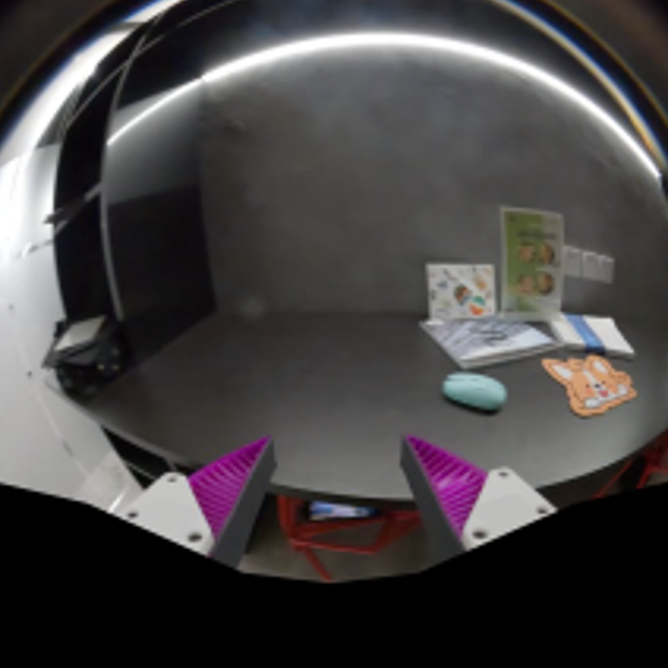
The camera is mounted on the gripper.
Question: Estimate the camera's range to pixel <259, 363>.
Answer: 22.4 in.

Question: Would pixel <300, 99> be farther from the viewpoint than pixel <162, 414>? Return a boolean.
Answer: True

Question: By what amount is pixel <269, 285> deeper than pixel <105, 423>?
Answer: 18.9 in.

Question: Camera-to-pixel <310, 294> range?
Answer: 33.0 in.

